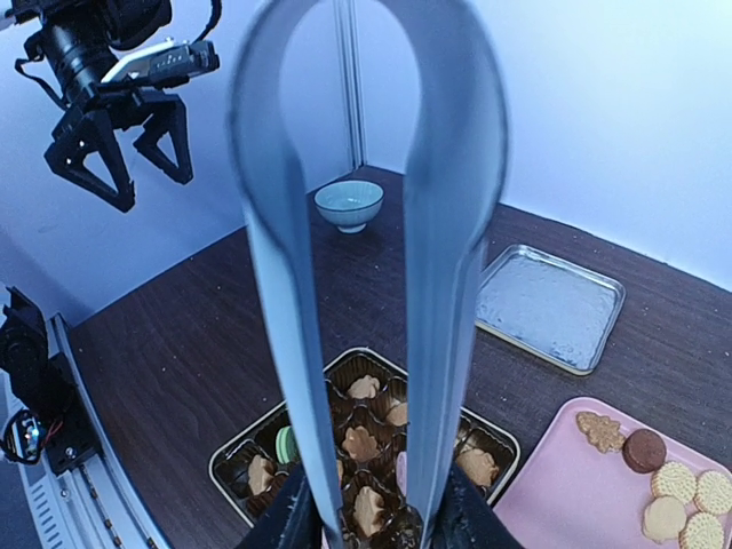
nearest to gripper (the round tan cookie at pixel (675, 480) | the pink tray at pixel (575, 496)):
the pink tray
